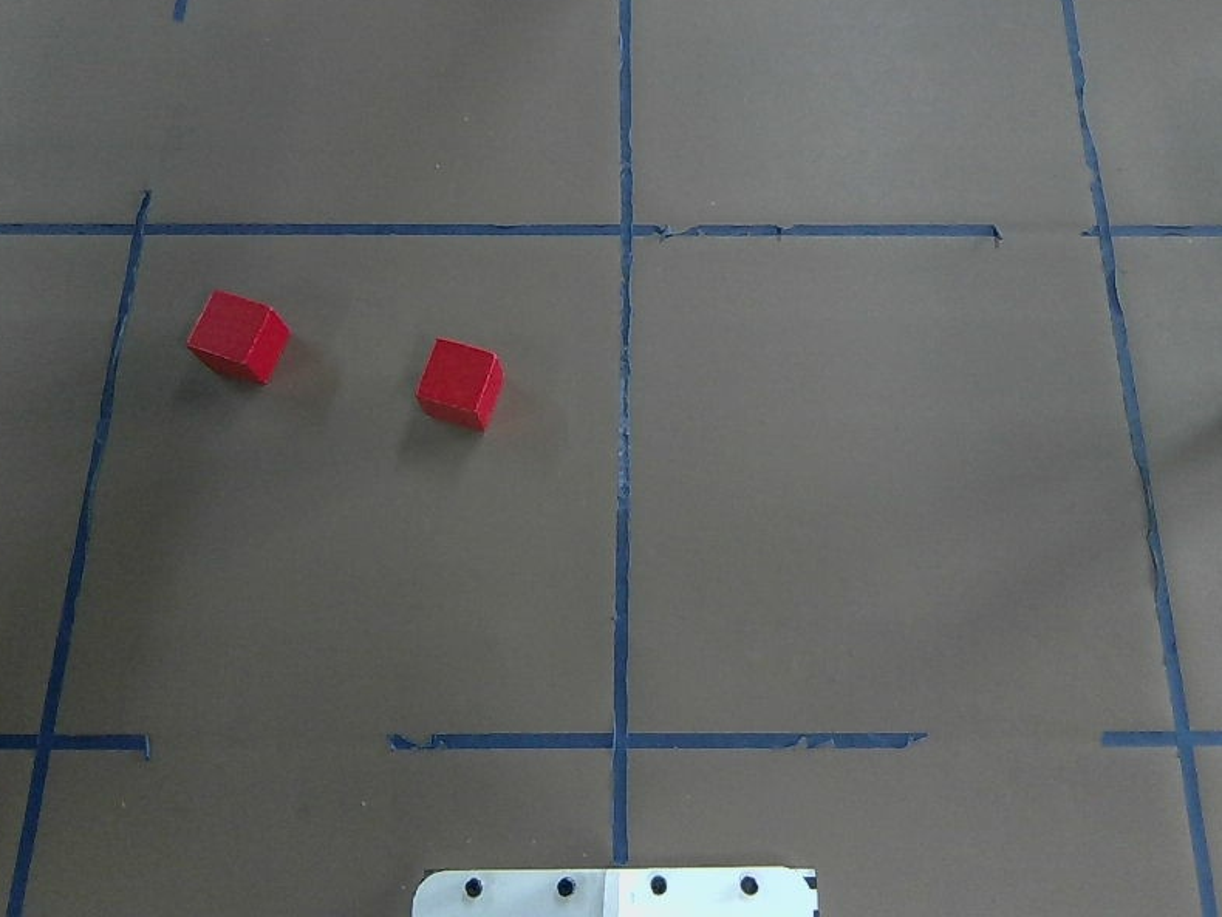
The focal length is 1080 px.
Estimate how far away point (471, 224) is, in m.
0.90
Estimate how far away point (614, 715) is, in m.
0.76
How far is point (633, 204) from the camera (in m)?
0.90
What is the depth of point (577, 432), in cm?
83.4
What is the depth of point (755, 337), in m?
0.87
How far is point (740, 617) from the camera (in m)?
0.79
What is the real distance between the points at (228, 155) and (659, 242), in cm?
37.6
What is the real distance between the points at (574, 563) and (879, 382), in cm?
27.6
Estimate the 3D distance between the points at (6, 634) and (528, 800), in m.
0.39
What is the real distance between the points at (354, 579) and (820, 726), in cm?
35.2
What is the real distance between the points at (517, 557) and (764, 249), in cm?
31.9
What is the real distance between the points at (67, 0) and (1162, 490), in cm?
102.0
